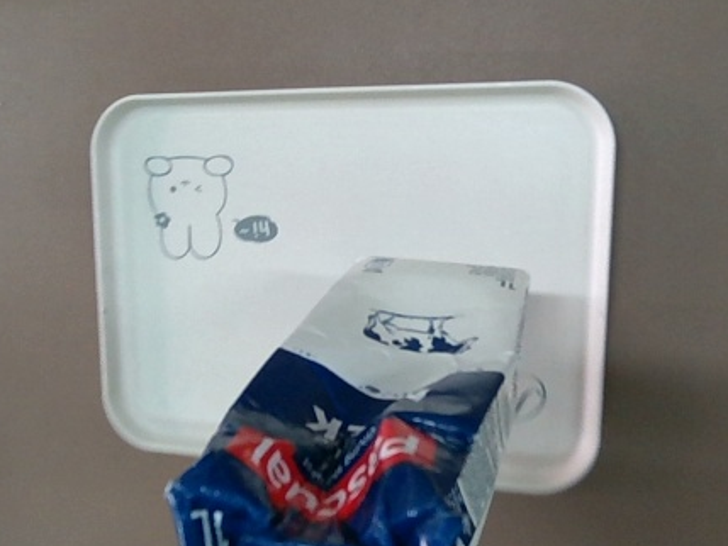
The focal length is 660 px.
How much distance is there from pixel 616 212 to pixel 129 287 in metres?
0.30

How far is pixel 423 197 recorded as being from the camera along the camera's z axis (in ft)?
1.21

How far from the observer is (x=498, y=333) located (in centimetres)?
21.4

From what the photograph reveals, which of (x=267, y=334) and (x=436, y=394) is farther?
(x=267, y=334)

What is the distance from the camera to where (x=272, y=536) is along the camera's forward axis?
0.11 metres

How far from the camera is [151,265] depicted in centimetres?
42.7

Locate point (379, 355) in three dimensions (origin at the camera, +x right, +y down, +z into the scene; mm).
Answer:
(5, 23, 187)

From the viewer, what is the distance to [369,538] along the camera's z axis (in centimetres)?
11.3

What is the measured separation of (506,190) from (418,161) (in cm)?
5.2

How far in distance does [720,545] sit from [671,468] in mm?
49

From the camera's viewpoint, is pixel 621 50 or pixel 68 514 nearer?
pixel 621 50

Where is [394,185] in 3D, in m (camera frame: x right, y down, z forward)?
(0.018, -0.049, 0.374)

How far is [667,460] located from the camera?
0.34m

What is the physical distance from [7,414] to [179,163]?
22.7 cm

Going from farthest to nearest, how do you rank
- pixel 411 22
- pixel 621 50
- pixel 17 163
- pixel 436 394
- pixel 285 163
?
1. pixel 17 163
2. pixel 285 163
3. pixel 411 22
4. pixel 621 50
5. pixel 436 394

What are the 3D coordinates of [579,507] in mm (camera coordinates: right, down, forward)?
(121, 132, 359)

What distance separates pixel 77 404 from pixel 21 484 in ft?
0.27

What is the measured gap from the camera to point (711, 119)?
0.32m

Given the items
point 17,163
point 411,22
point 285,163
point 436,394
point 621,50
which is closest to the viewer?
point 436,394

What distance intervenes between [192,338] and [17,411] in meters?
0.15

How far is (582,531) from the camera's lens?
0.36 m

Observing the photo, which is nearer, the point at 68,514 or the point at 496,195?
the point at 496,195

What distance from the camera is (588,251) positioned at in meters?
0.34
